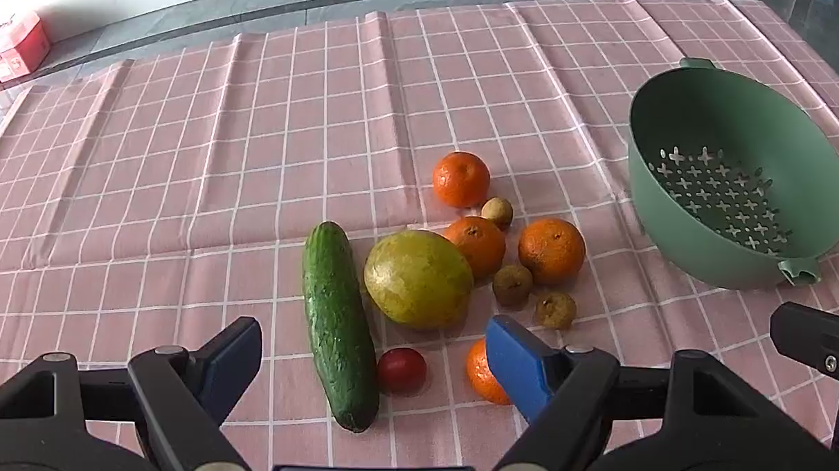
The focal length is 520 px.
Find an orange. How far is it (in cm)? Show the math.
Location: (552, 250)
Edges: (532, 222), (572, 279)
Size in pixels = sqrt((572 - 532)^2 + (279 - 222)^2) = 70 px
Actual size: about 4.7 cm
Depth = focal length * actual size / size in pixels = 520 * 4.7 / 70 = 34.9 cm
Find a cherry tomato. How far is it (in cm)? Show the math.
Location: (402, 369)
Edges: (377, 372), (428, 372)
Size in pixels = 428 - 377 = 51 px
Actual size: about 3.1 cm
Depth = focal length * actual size / size in pixels = 520 * 3.1 / 51 = 31.6 cm
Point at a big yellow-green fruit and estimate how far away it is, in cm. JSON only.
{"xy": [417, 279], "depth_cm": 29.8}
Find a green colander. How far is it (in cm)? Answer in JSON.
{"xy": [738, 164], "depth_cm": 37.8}
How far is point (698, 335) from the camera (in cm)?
29.7
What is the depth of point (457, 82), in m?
0.50
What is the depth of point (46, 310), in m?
0.38
